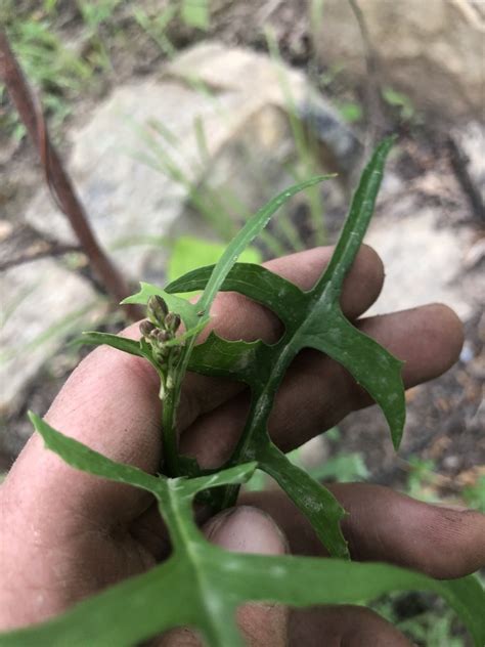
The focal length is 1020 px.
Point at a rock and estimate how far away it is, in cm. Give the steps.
Position in the image: (189, 149)
Edge pixels: (42, 229), (306, 85)
Apparent size = sqrt((306 - 42)^2 + (229 - 85)^2) = 301 px
Physical size ≈ 30.0 cm
Depth = focal length * physical size / apparent size = 1020 * 30.0 / 301 = 101.7 cm
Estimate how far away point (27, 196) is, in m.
1.107
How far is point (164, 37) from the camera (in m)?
1.200
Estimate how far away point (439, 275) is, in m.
0.941
